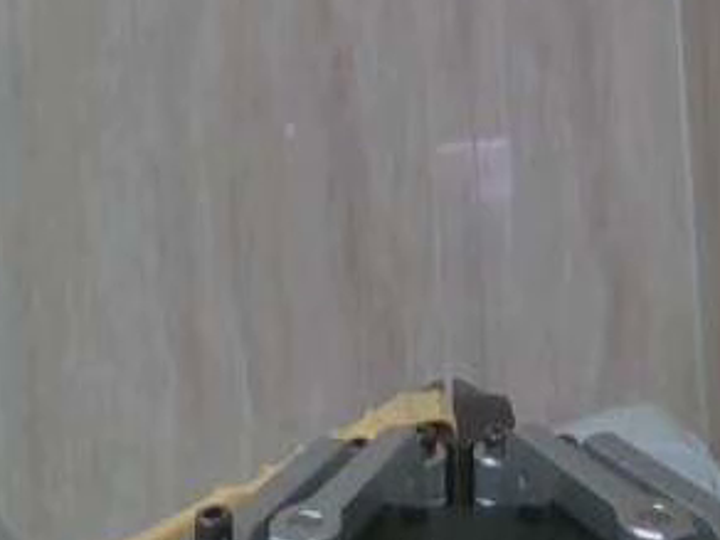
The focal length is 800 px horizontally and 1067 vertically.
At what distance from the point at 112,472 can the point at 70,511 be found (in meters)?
0.046

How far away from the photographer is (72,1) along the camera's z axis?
0.727 meters

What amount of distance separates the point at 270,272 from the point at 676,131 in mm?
373

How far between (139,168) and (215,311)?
11.8 centimetres

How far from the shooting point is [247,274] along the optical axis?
729mm

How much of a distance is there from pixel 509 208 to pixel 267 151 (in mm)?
219

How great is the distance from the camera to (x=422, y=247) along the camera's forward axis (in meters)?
0.713

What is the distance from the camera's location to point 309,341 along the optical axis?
0.727 m

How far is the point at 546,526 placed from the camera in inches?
5.62

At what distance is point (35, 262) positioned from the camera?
746 millimetres

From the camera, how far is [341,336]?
2.373ft

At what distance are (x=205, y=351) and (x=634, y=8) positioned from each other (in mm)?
446

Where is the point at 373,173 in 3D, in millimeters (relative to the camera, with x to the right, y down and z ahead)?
(14, -65, 713)

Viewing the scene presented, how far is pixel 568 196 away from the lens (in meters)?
0.695

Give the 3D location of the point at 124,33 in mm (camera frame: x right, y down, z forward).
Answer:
(-210, -160, 724)

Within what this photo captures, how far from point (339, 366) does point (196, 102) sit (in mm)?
219

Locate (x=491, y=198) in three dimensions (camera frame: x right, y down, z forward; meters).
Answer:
(0.119, -0.048, 0.704)

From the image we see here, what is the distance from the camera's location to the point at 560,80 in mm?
686
